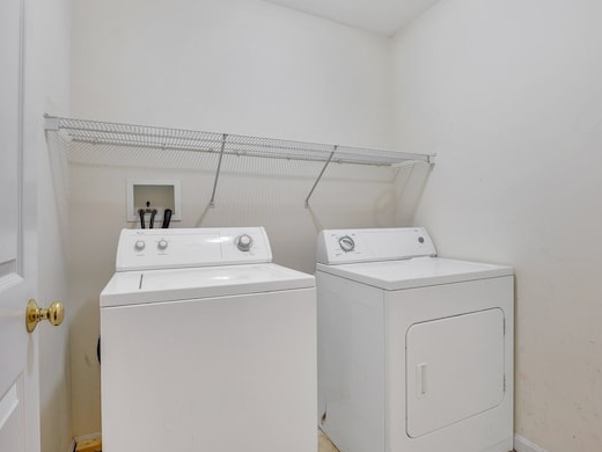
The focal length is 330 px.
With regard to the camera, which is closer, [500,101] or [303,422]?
[303,422]

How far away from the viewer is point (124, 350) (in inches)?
41.3

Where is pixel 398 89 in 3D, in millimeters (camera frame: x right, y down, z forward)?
(751, -1039, 2452)

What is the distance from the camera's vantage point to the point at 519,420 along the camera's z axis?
5.31ft

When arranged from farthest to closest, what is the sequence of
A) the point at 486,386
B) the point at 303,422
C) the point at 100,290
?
1. the point at 100,290
2. the point at 486,386
3. the point at 303,422

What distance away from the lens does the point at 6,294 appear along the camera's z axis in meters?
0.64

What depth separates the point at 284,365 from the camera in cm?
121

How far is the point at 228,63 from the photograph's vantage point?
2.05 meters

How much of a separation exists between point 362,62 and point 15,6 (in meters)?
2.18

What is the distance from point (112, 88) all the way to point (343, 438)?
219 cm

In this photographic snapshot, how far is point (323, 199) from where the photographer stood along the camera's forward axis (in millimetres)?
2316

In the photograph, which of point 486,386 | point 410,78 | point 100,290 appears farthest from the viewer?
point 410,78

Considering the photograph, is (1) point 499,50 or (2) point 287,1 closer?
(1) point 499,50

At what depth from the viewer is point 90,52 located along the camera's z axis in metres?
1.79

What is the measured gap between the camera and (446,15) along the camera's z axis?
6.62ft

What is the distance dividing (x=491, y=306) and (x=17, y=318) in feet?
5.72

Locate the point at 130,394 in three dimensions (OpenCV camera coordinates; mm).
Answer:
(-516, 512, 1051)

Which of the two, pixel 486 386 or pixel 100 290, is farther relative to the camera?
pixel 100 290

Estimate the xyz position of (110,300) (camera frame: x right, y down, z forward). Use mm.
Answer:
(-572, 225, 1042)

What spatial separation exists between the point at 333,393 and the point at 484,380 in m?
0.75

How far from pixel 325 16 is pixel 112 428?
2.54m

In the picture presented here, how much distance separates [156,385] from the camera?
3.51 ft

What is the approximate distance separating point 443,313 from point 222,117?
5.39 feet
